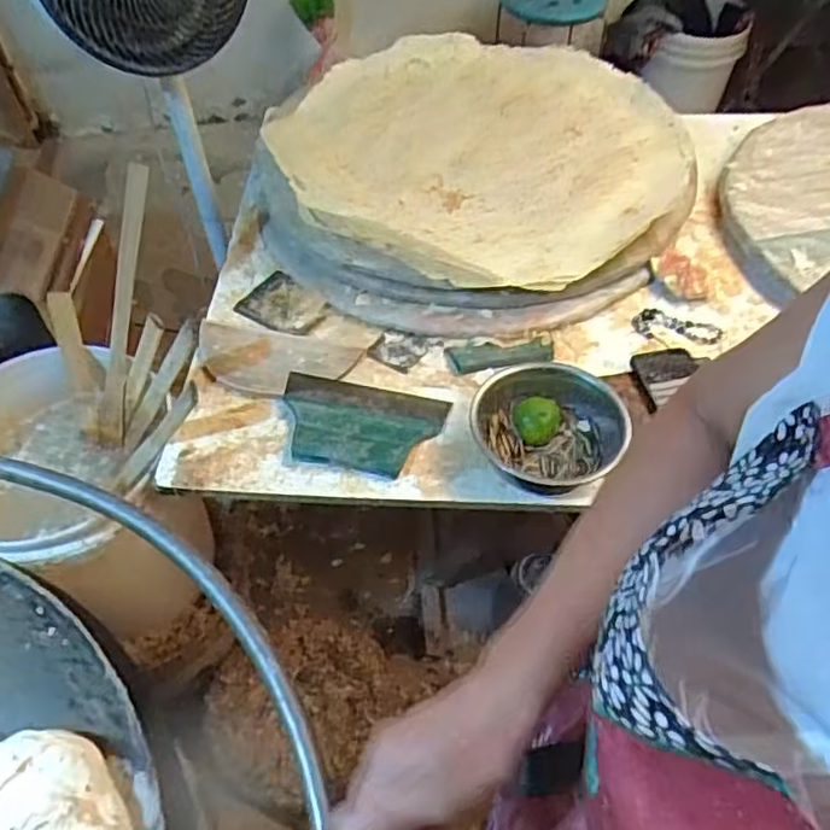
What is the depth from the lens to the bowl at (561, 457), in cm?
81.5
